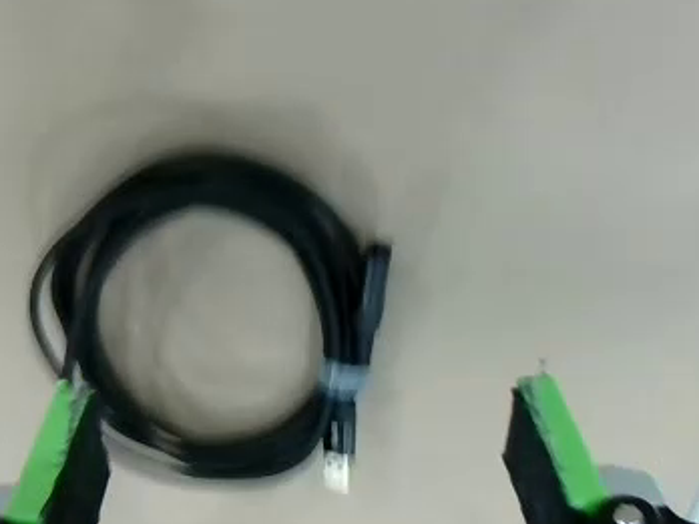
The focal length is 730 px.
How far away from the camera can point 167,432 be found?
1.020 ft

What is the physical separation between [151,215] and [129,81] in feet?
0.18

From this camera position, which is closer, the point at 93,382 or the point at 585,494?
the point at 585,494

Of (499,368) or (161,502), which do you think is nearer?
(499,368)

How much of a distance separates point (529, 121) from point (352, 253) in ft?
0.29

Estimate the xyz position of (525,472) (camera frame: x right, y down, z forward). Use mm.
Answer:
(33, 40, 131)

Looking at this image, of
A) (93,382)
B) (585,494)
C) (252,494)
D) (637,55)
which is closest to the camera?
(585,494)

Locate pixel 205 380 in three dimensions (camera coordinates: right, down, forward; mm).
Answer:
(-61, 52, 307)

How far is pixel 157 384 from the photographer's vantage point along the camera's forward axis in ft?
1.01

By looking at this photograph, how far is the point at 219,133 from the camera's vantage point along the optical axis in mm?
278

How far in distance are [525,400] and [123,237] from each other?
194 millimetres

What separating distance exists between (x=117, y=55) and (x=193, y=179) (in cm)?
5.9

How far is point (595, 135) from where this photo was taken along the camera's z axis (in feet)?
0.91

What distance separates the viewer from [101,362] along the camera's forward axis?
301 mm

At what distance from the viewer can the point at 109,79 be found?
0.893 ft

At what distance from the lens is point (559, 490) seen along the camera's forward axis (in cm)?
11.1

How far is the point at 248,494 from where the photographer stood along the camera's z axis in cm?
32.3

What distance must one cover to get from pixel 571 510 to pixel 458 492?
227 mm

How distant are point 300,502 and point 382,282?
0.393 ft

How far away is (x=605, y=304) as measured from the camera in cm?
29.7

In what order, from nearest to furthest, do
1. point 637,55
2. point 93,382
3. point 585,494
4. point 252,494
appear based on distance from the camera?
1. point 585,494
2. point 637,55
3. point 93,382
4. point 252,494

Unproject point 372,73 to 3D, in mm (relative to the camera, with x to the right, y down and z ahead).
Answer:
(9, -72, 272)

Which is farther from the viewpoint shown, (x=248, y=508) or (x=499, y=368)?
(x=248, y=508)
